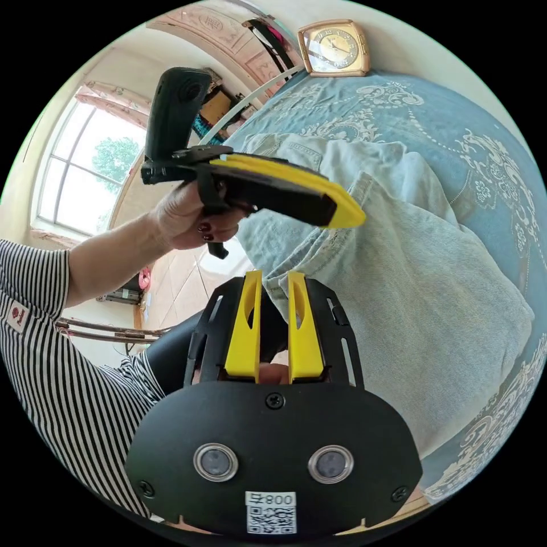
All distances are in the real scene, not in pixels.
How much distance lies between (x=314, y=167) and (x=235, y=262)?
104.6cm

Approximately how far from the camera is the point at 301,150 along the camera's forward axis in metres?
0.313

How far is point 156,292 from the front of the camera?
2344mm

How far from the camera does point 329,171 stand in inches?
10.51

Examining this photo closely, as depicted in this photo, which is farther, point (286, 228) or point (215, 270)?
point (215, 270)

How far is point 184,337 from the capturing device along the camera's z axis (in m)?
0.279

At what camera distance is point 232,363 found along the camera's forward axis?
2.37 inches

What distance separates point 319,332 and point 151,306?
3.324 meters

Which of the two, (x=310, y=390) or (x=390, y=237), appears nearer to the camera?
(x=310, y=390)

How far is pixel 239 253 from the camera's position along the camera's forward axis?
123.8 cm

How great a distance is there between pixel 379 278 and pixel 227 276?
3.961 ft

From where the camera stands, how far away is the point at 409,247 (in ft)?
0.538

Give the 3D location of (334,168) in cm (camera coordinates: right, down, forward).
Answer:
(11.9, -21.7, 26.1)

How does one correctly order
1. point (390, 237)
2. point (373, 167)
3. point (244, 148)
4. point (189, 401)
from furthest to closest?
point (244, 148) → point (373, 167) → point (390, 237) → point (189, 401)

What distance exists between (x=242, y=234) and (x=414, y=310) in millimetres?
338

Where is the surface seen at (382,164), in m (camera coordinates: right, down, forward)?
(0.195, -0.204, 0.207)

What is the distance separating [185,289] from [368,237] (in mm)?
1912

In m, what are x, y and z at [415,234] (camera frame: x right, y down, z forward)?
(0.189, -0.058, 0.159)

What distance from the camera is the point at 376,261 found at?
187 mm

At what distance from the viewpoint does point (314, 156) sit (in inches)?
11.63

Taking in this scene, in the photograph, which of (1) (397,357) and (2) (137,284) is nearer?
(1) (397,357)

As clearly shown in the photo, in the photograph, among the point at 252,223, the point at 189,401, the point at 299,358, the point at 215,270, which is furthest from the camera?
the point at 215,270

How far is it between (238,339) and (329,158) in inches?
14.44
